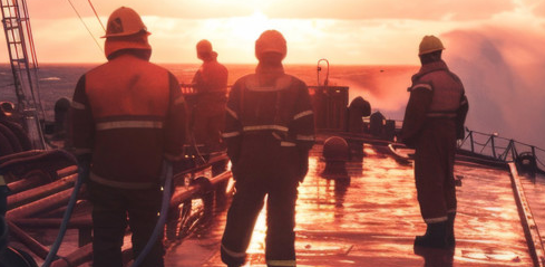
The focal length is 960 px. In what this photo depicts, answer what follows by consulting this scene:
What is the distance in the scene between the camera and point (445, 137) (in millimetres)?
9470

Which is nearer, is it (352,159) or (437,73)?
(437,73)

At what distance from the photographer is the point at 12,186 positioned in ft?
39.9

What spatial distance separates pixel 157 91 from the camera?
6365 mm

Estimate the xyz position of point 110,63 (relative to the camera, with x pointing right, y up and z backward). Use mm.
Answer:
(-1091, 474, -6471)

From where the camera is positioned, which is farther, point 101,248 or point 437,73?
point 437,73

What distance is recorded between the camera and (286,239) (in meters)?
7.71

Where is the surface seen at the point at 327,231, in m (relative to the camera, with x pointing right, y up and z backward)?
(0.63, -1.13, -11.06)

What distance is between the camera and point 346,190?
15007 millimetres

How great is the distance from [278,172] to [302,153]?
26cm

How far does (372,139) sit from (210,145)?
326 inches

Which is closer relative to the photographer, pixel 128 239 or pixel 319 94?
pixel 128 239

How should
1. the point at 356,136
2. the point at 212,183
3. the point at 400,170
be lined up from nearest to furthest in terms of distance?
the point at 212,183
the point at 400,170
the point at 356,136

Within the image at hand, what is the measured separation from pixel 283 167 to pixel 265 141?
0.82 feet

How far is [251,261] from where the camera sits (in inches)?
361

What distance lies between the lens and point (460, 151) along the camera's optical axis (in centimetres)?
2629

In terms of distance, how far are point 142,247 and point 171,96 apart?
1064 mm

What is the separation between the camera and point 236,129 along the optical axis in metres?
7.69

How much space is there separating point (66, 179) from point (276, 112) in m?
4.99

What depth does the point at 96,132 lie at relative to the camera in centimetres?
641

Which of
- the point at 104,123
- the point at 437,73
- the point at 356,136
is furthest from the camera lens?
the point at 356,136

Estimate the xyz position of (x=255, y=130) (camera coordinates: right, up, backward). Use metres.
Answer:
(-0.13, 0.03, -7.61)

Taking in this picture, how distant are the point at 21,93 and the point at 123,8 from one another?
92.0ft
